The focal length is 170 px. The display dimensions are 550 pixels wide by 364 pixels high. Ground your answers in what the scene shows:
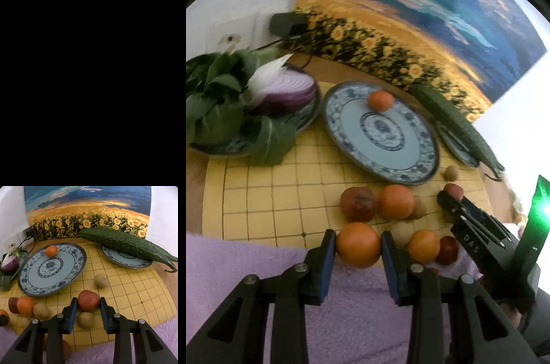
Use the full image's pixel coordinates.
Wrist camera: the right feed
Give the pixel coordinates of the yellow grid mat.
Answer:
(266, 196)

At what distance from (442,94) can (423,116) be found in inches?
3.89

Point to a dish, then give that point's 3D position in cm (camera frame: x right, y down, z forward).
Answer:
(305, 120), at (-6.3, -6.3, 15.9)

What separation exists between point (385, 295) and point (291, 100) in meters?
0.191

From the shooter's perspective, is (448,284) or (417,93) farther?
(417,93)

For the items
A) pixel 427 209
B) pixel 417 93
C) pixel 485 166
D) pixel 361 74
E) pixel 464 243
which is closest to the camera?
pixel 464 243

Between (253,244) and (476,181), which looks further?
(476,181)

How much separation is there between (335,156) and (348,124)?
50mm

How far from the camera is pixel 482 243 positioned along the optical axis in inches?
4.73

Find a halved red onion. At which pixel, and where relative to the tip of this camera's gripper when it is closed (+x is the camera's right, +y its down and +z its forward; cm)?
(288, 89), offset (-5.8, -12.3, -0.7)

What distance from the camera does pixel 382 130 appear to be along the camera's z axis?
0.224 meters

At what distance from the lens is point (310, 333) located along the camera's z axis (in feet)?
0.287

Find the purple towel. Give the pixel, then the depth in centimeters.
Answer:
(224, 274), 7.9 centimeters

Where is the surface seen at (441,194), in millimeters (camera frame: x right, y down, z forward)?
(97, 15, 213)

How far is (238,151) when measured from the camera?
11.7cm

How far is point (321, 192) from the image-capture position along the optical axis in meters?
0.155

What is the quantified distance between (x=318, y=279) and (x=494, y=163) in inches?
16.44

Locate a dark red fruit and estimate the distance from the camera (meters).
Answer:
(357,204), 0.136 meters

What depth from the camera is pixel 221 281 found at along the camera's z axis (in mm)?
75

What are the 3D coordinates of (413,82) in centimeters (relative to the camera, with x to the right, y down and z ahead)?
(10.4, -21.7, 32.1)

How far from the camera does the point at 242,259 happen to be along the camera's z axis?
0.093m

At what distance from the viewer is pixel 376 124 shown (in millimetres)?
224
